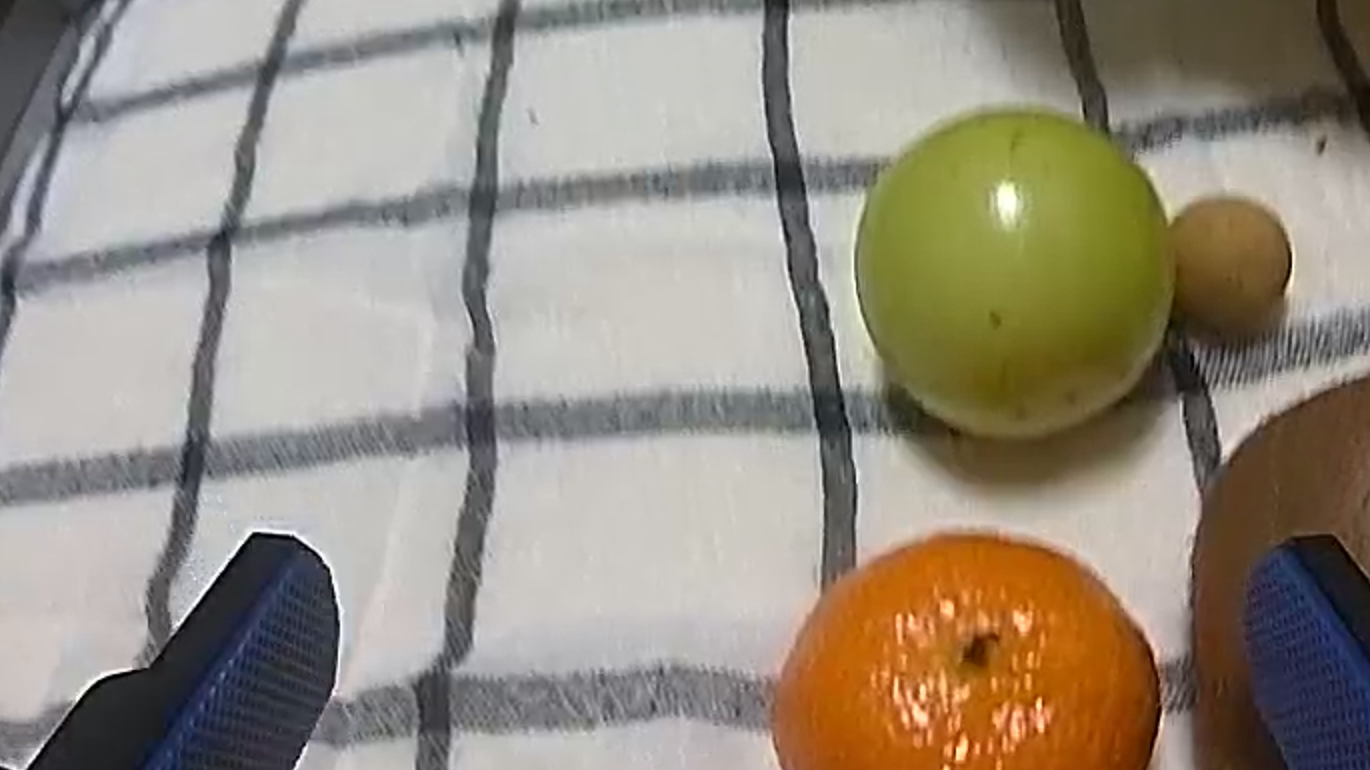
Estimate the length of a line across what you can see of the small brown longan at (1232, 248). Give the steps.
Actual size ~ 2.3 cm
Endpoints: (1232, 197), (1232, 339)
Size in pixels = 339 - 197 = 142 px
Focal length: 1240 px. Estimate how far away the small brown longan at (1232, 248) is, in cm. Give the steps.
Depth = focal length * actual size / size in pixels = 1240 * 2.3 / 142 = 20.1 cm
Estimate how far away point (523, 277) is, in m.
0.226
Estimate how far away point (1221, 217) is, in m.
0.195
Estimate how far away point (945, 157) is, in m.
0.176
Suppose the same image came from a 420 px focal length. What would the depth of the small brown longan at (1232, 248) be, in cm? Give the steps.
Depth = focal length * actual size / size in pixels = 420 * 2.3 / 142 = 6.8 cm
